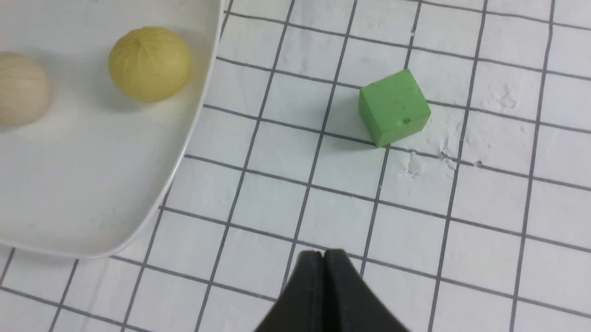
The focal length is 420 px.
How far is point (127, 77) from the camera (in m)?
0.274
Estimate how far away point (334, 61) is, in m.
0.318
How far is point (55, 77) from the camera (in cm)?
32.5
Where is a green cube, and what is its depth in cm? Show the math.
Location: (395, 111)
Opposite edges: (364, 120), (423, 95)
Apparent size = √((423 − 364)² + (120 − 95)²) = 64 px
Actual size ≈ 4.2 cm
Depth = focal length × actual size / apparent size = 420 × 4.2 / 64 = 27.6 cm
